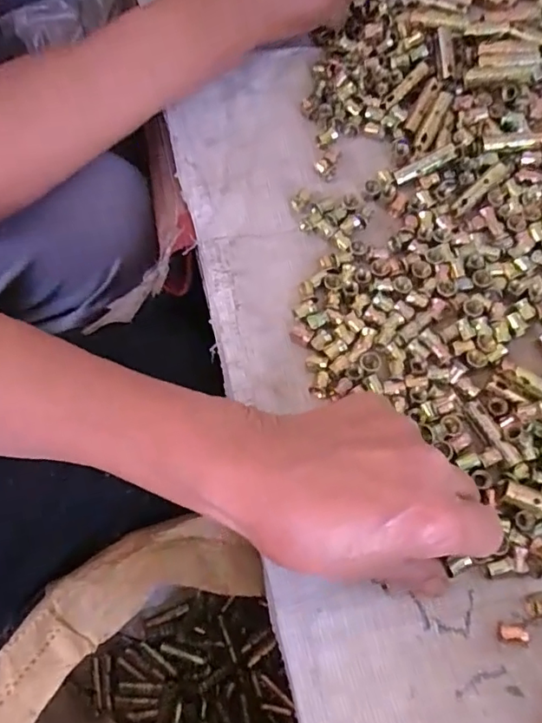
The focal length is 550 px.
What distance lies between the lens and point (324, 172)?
38.1cm

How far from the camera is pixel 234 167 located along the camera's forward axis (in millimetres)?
382

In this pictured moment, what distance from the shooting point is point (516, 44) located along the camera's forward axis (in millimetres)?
411

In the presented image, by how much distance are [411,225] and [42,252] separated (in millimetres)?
254

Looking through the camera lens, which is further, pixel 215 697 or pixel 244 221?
pixel 215 697

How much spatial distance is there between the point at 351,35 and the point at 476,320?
245mm

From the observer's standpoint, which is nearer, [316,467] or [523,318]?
[316,467]

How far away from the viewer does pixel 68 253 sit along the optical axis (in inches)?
15.05

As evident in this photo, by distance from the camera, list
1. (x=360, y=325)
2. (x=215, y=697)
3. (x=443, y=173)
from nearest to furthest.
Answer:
(x=360, y=325) → (x=443, y=173) → (x=215, y=697)

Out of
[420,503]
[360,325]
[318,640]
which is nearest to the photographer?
[420,503]

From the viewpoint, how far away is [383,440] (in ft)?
0.790

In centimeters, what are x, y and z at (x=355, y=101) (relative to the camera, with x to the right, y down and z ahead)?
(5.9, -18.6, 40.1)

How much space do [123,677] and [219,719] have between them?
9.4 cm

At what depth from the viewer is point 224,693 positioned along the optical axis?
46.4cm

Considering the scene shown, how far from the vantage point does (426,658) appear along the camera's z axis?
0.881 feet

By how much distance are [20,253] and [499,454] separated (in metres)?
0.335

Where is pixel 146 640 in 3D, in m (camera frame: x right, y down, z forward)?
(-0.113, 0.253, 0.480)

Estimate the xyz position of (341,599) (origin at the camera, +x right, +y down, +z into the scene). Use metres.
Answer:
(0.034, 0.120, 0.273)

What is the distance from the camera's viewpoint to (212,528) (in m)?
0.343

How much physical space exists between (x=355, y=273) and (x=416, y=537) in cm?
17.6

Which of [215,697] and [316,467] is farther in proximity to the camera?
[215,697]

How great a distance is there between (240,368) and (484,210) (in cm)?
19.6

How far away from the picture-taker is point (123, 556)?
32.0 cm
